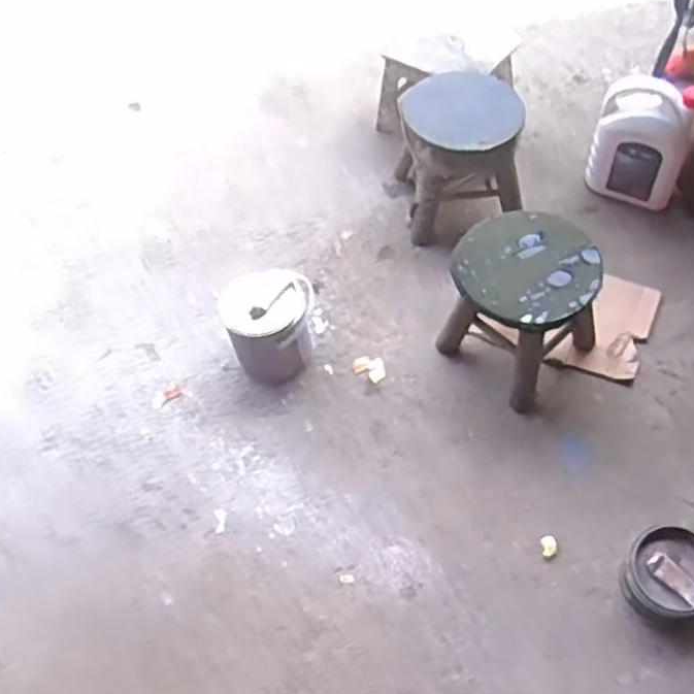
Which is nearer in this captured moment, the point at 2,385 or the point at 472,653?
the point at 472,653

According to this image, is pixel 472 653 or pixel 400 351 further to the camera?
pixel 400 351

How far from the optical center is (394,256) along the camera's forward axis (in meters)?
1.830

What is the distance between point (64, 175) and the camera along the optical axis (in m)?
2.282

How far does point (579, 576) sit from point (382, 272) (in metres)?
0.817

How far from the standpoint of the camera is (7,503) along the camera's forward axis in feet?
5.138

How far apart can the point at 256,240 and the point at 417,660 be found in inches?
40.89

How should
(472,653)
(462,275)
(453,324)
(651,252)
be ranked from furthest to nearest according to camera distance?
(651,252) → (453,324) → (462,275) → (472,653)

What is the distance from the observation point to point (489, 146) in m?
1.642

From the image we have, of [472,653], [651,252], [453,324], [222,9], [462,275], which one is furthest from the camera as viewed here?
[222,9]

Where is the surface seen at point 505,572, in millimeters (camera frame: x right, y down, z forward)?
(289, 411, 1374)

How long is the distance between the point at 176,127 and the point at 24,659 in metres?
1.541

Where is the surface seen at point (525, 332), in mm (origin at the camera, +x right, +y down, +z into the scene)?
(325, -26, 1396)

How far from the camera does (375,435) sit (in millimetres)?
1560

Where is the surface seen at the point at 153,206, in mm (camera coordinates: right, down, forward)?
(-505, -368, 2177)

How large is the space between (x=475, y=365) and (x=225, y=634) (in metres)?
0.720

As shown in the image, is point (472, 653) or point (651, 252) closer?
point (472, 653)

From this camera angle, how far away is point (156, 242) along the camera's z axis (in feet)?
6.294

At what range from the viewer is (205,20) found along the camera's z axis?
253.1 centimetres

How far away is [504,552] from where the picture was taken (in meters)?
1.392

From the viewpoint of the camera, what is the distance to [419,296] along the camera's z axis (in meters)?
1.756

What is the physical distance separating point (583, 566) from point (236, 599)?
24.70 inches

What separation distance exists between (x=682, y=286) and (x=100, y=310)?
4.318 feet
